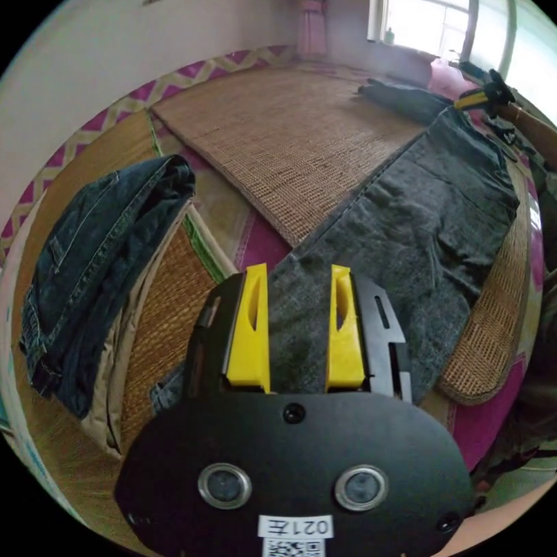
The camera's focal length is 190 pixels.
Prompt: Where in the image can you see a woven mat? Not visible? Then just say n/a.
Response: (291,133)

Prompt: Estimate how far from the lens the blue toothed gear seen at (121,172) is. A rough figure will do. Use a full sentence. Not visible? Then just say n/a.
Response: n/a

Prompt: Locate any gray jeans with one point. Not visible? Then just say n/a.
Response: (408,231)

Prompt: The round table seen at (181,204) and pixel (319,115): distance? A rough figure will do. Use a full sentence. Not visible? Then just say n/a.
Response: n/a

